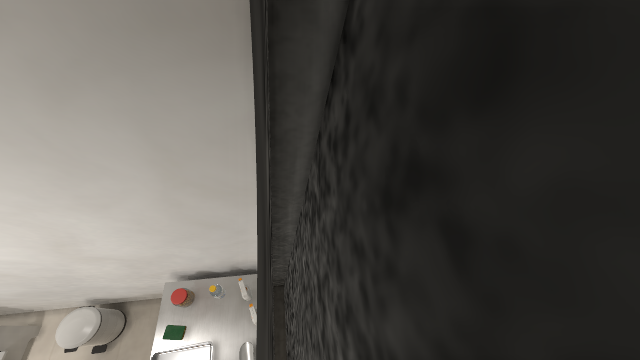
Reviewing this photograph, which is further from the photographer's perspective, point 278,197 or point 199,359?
point 199,359

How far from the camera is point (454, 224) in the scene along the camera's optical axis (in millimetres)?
130

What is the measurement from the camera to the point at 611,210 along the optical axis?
0.070 m

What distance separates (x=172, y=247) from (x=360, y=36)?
42.77 inches

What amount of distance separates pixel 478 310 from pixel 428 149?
0.091 meters

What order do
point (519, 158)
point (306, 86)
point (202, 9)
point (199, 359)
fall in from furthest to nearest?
point (199, 359) > point (306, 86) > point (202, 9) > point (519, 158)

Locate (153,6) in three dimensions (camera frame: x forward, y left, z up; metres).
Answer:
(0.275, 0.194, 0.202)

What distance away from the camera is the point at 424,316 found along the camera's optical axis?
0.158 meters

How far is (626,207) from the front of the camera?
6.7cm

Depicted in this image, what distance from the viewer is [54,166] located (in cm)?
48.5

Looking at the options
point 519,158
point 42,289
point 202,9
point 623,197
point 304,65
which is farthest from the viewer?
point 42,289

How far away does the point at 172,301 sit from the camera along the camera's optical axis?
122.1 cm

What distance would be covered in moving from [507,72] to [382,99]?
0.117m

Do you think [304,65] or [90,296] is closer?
[304,65]

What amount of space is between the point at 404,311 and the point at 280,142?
0.401 m

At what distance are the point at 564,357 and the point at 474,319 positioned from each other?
0.125 feet

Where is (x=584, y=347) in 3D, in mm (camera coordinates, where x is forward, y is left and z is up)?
(77, -86, -55)

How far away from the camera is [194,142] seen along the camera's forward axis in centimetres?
47.4

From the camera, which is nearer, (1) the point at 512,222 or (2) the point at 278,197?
(1) the point at 512,222

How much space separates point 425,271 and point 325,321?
0.381m

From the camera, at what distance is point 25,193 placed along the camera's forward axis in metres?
0.551

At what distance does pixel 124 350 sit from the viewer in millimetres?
1872

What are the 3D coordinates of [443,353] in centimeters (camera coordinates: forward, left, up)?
(14.1, -7.4, -10.4)
